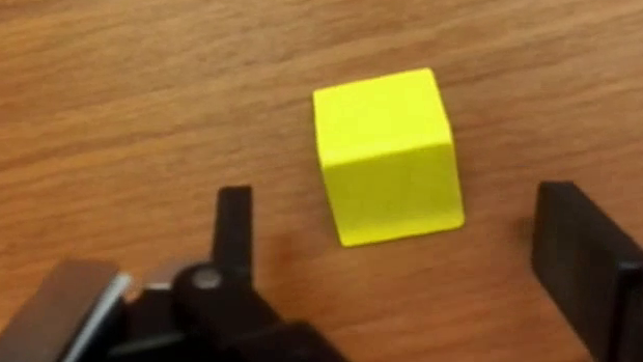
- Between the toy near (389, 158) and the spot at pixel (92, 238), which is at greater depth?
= spot at pixel (92, 238)
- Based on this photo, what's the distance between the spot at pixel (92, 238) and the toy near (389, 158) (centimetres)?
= 8.2
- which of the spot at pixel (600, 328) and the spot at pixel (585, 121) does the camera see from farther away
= spot at pixel (585, 121)
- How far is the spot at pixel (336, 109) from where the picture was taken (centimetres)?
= 17.6
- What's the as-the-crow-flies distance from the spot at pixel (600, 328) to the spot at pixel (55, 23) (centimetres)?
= 15.3
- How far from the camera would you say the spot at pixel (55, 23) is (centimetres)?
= 20.2
